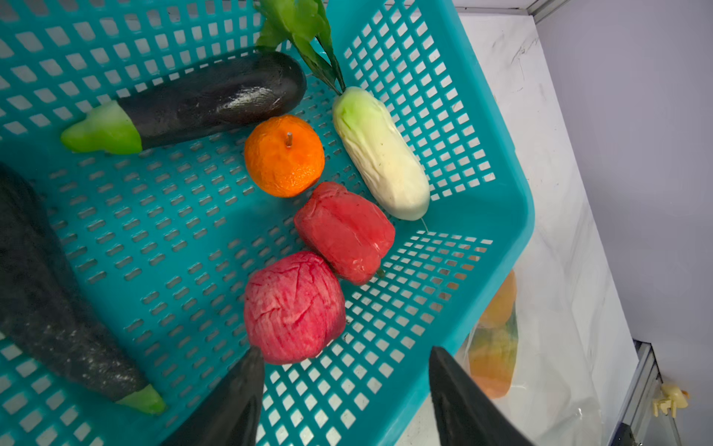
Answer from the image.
Suppose the lens faces north horizontally: is the dark eggplant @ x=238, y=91 more to the east or west of the image centre? Format: JSON
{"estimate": "west"}
If this photo were flipped upside down, would the dark eggplant appear below the pink fruit @ x=295, y=312? Format: JSON
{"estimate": "yes"}
Compared with the spot now at the image centre, does the dark eggplant slip out of the picture earlier or later when the camera turns right? Format: JSON
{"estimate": "earlier"}
